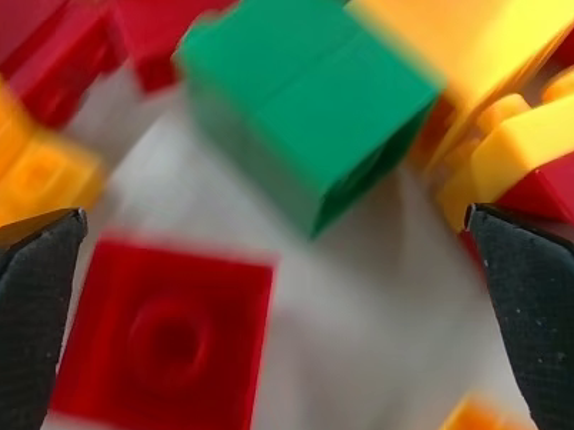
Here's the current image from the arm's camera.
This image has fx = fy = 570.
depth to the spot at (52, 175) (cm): 11.2
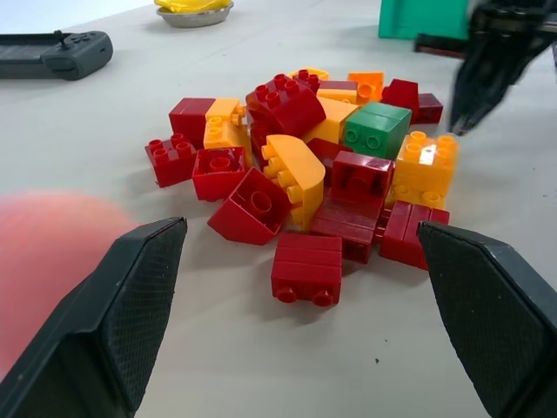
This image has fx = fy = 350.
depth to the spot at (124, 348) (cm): 6.4
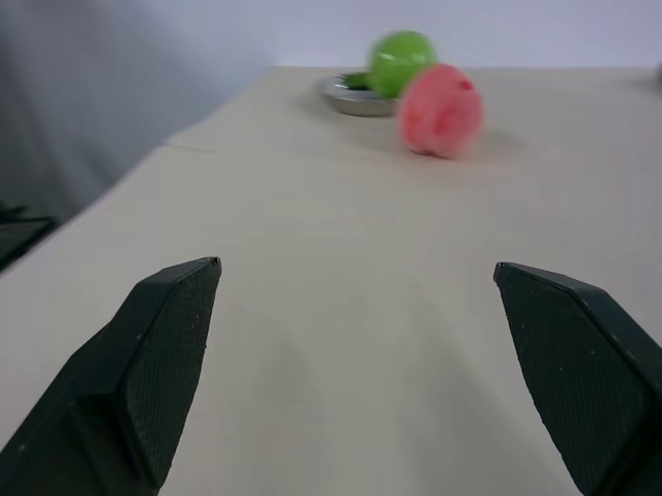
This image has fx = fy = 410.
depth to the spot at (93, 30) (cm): 79.6
